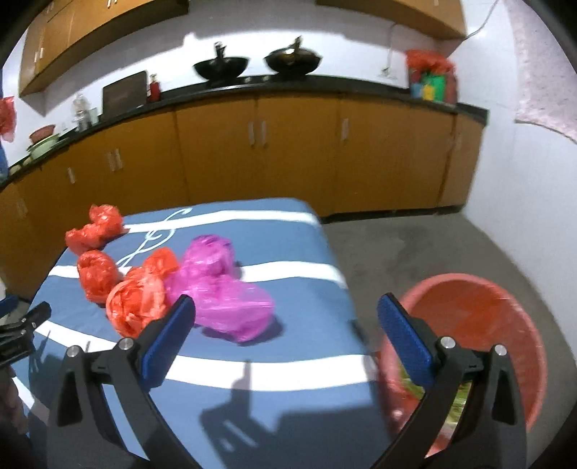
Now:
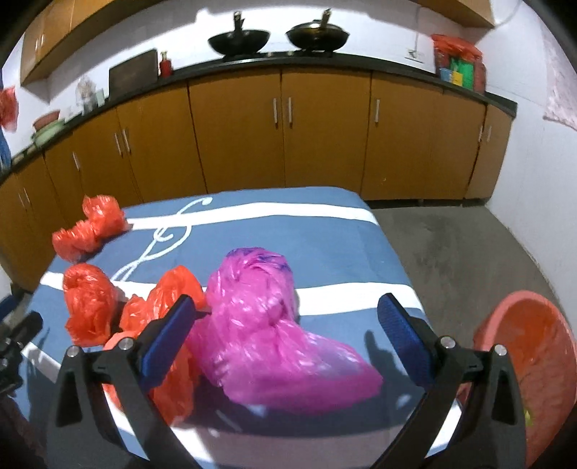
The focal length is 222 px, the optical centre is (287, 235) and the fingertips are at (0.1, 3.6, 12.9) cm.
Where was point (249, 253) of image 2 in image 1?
[206, 237]
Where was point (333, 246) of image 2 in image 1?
[273, 239]
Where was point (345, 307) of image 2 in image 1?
[274, 276]
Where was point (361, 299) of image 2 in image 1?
[287, 271]
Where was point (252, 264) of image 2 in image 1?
[208, 243]
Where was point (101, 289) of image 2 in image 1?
[109, 266]
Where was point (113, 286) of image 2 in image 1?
[116, 266]
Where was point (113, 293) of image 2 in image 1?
[116, 270]
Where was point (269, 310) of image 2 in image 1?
[212, 266]
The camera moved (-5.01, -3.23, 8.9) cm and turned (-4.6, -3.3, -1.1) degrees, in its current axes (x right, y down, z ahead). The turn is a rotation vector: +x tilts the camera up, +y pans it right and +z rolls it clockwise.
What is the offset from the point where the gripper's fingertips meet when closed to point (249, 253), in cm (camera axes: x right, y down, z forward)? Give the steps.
Same point in image 1: (206, 237)
Lens distortion: small
With the camera's turn undone = (206, 237) rotated by (4.6, 3.3, 1.1) degrees = (220, 218)
Disparity in y = 218 - 253 = -35 px
Pixels from centre = 218 - 235 = -17 px
Depth = (focal length * move down - pixels from centre * move ahead) / disparity = (222 * (-3.23) - (-17) * 8.9) / (-35) = (-717.06 - (-151.3)) / (-35) = -565.76 / (-35) = 16.2 cm
Right of the camera = (x - centre x) * depth / focal length = (249 - 287) * 16.2 / 222 = -2.8 cm
Down from the camera = (y - centre y) * depth / focal length = (253 - 235) * 16.2 / 222 = 1.3 cm
From the fingertips = (right, down, depth) - fingertips = (-2.8, 1.3, 16.2) - (0.1, 3.6, 12.9) = (-2.9, -2.3, 3.3) cm
Is that point where the fingertips would close? no
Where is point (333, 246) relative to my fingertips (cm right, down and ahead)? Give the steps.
Same point in image 1: (273, 239)
Lens distortion: small
With the camera's turn undone = (273, 239) rotated by (4.6, 3.3, 1.1) degrees = (286, 221)
Disparity in x = 286 - 333 = -47 px
Pixels from centre = 286 - 287 = -1 px
Depth = (focal length * move right - pixels from centre * move ahead) / disparity = (222 * (-5.01) - (-1) * 8.9) / (-47) = (-1112.22 - (-8.9)) / (-47) = -1103.32 / (-47) = 23.5 cm
Right of the camera = (x - centre x) * depth / focal length = (333 - 287) * 23.5 / 222 = 4.9 cm
Down from the camera = (y - centre y) * depth / focal length = (246 - 235) * 23.5 / 222 = 1.2 cm
From the fingertips = (right, down, depth) - fingertips = (4.9, 1.2, 23.5) - (0.1, 3.6, 12.9) = (4.8, -2.4, 10.6) cm
Is that point where the fingertips would close? no
